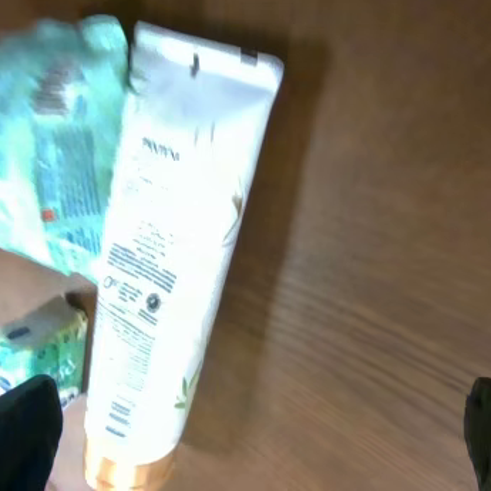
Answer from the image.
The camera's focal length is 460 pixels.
(1) Relative to the TCP, is the white tube at <199, 100> off to the right?
Solution: no
(2) How far forward along the tool axis does the white tube at <199, 100> sit relative to the gripper's fingertips? Answer in inches. Roughly is fine.
Solution: 4 inches forward.
(3) For pointing straight at the white tube at <199, 100>, is the needed shift up or down in the camera frame?
Solution: It's up.
